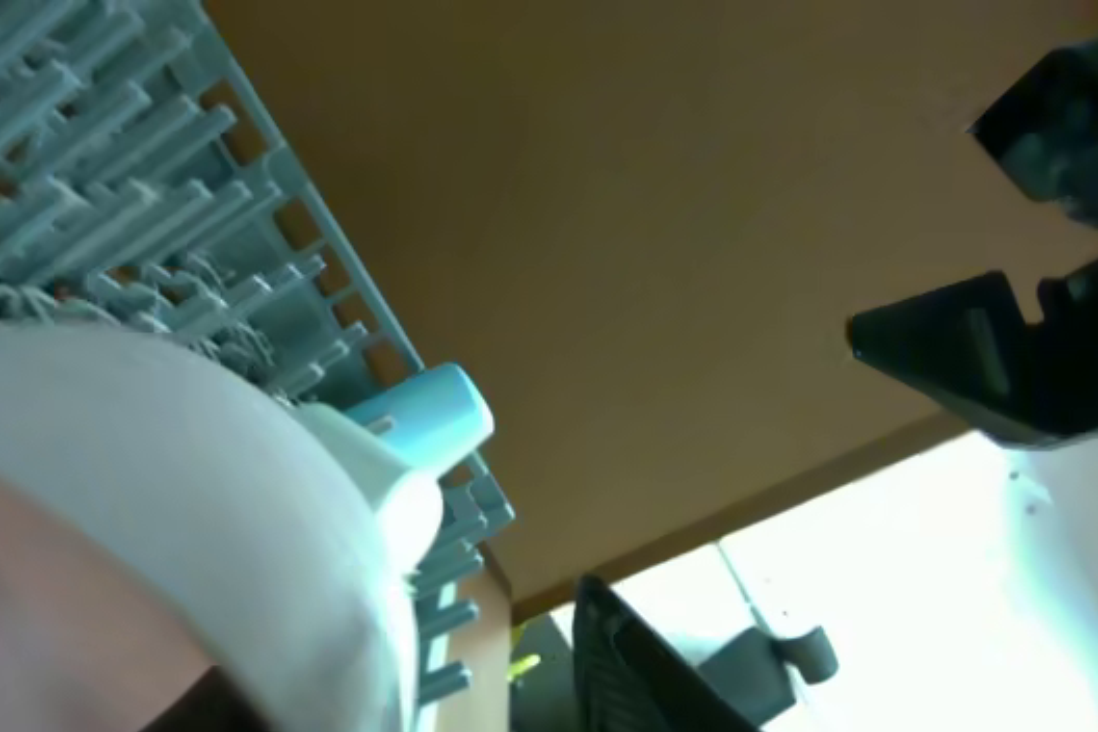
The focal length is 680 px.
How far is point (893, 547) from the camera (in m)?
2.397
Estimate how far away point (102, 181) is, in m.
0.395
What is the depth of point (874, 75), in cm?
54.4
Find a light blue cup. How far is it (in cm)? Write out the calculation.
Position in the image: (427, 414)
Edges: (403, 383), (448, 470)
Span in the image = sqrt((448 - 403)^2 + (470 - 383)^2) = 98 px
True span ≈ 6.5 cm
Depth = focal length * true span / span in the image = 680 * 6.5 / 98 = 45.1 cm
